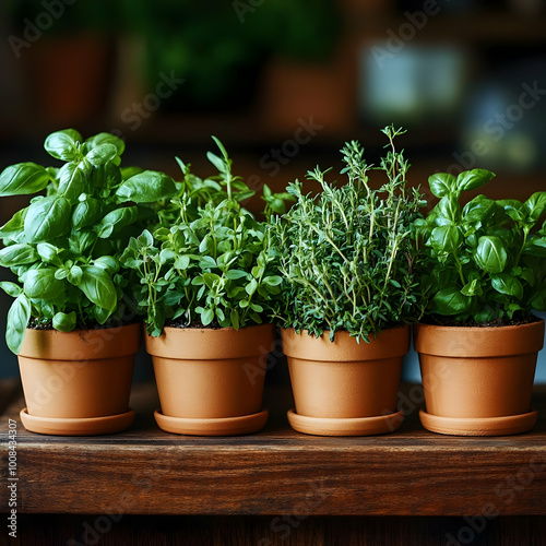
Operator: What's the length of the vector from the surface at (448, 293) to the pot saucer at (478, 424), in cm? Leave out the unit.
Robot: 11.4
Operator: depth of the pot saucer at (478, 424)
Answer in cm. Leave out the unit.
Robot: 95.4
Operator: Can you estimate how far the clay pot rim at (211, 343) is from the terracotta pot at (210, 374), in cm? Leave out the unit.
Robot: 2.7
